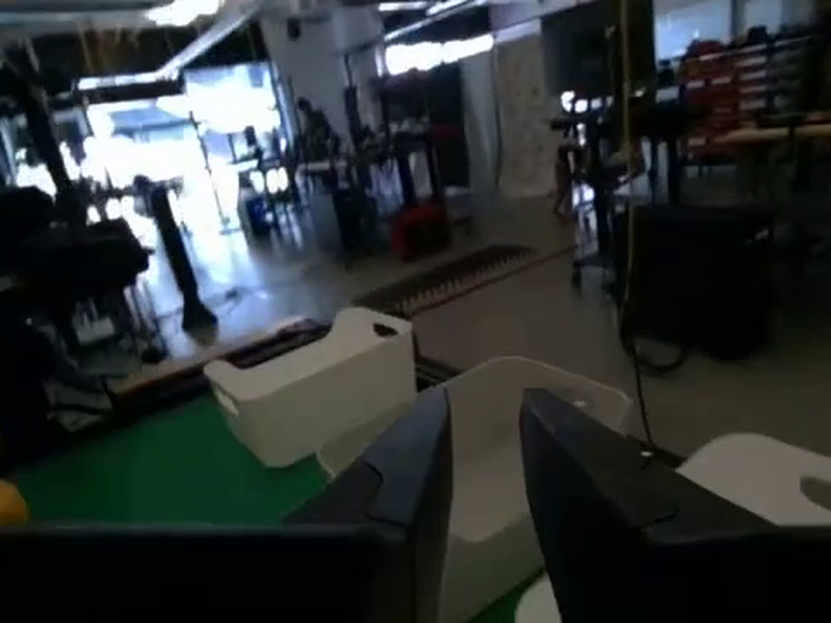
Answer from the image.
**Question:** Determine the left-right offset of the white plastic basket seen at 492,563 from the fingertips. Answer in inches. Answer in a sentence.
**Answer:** Measured left/right from the fingertips, the white plastic basket seen at 492,563 sits 0.9in right.

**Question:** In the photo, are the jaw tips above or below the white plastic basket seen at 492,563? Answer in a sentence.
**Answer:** In the photo, the jaw tips are above the white plastic basket seen at 492,563.

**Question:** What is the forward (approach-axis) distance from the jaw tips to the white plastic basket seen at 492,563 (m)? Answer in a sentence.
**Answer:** Counting only the direction the gripper points, the white plastic basket seen at 492,563 is ahead of the jaw tips by 0.166m.

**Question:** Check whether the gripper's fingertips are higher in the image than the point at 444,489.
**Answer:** Yes.

